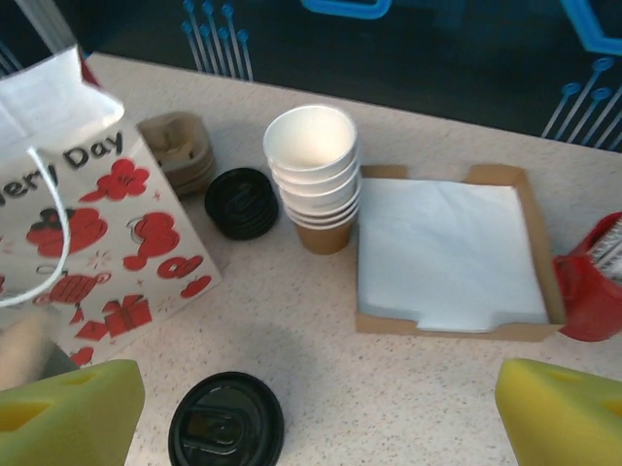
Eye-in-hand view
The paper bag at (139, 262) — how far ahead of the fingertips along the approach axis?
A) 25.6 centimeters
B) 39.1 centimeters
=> A
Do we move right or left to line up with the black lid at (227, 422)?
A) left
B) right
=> A
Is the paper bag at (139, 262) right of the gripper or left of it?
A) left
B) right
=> A
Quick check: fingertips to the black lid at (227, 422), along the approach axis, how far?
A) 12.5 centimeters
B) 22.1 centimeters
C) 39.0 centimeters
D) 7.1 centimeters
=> A
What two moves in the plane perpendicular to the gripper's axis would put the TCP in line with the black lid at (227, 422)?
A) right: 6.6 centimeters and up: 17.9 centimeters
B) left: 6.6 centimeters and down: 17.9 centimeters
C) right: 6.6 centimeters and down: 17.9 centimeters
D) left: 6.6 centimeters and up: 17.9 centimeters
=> B
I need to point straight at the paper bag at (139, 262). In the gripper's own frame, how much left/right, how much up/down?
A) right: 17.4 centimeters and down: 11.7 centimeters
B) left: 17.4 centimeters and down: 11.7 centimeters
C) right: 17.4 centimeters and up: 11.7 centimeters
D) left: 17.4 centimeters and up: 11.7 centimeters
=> B
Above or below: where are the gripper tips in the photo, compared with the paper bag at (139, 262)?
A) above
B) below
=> B
